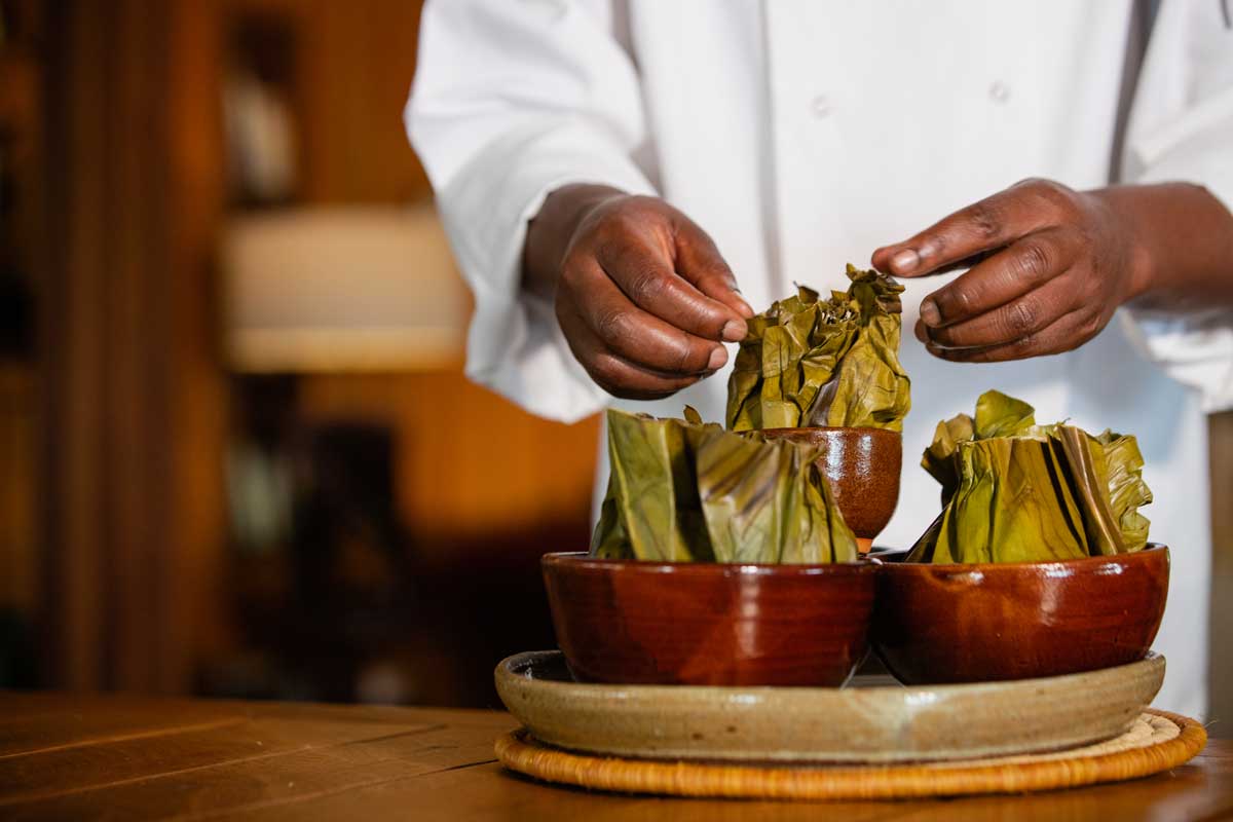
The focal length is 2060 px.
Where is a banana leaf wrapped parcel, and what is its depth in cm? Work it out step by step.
Pixel: (714, 496)
Edge pixels: (610, 477), (847, 526)
Span in pixels = √((847 - 610)² + (526 - 477)²) = 242 px
True span ≈ 11.5 cm
Depth = focal length · true span / span in pixels = 2060 · 11.5 / 242 = 97.9 cm
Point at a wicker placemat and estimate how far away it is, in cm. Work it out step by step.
Pixel: (870, 783)
Edge pixels: (511, 768), (1201, 748)
Span in pixels = √((1201 - 511)² + (768 - 748)²) = 690 px
True span ≈ 31.2 cm
Depth = focal length · true span / span in pixels = 2060 · 31.2 / 690 = 93.1 cm
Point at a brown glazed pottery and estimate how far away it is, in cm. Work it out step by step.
Pixel: (709, 620)
Edge pixels: (554, 615), (867, 625)
Span in pixels = √((867 - 554)² + (625 - 615)²) = 313 px
True span ≈ 14.3 cm
Depth = focal length · true span / span in pixels = 2060 · 14.3 / 313 = 94.1 cm
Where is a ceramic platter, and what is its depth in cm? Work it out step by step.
Pixel: (826, 715)
Edge pixels: (506, 705), (1136, 715)
Span in pixels = √((1136 - 506)² + (715 - 705)²) = 630 px
True span ≈ 28.7 cm
Depth = focal length · true span / span in pixels = 2060 · 28.7 / 630 = 93.8 cm
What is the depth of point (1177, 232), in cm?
134.3
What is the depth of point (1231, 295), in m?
1.43
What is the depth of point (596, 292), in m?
1.21
